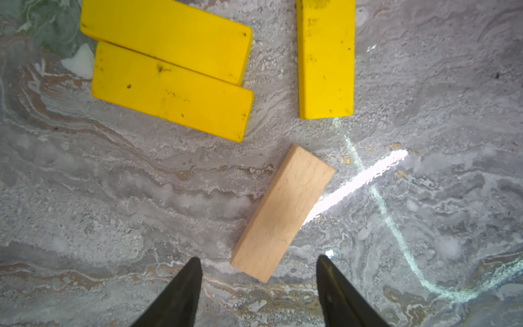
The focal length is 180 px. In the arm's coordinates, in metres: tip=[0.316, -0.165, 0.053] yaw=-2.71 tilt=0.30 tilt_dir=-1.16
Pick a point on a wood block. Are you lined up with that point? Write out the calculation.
Wood block: at (282, 211)
Where the gripper would land: (259, 232)
Offset right in the picture ≈ 0.016 m
Offset up in the picture ≈ 0.013 m
Picture right, in the arm's axes = (cos(yaw), sin(yaw)) = (cos(-2.71), sin(-2.71)) = (-0.908, -0.418)
Picture up, in the arm's axes = (-sin(yaw), cos(yaw)) = (0.418, -0.908)
Move = offset right × picture right + offset up × picture up = 0.016 × (-0.908, -0.418) + 0.013 × (0.418, -0.908) = (-0.009, -0.018) m
New position = tip + move = (0.316, -0.165) + (-0.009, -0.018) = (0.307, -0.183) m
Distance to move = √((-0.009)² + (-0.018)²) = 0.02012 m
Lined up (within 0.02 m)? 0.02012 ≥ 0.02, so no
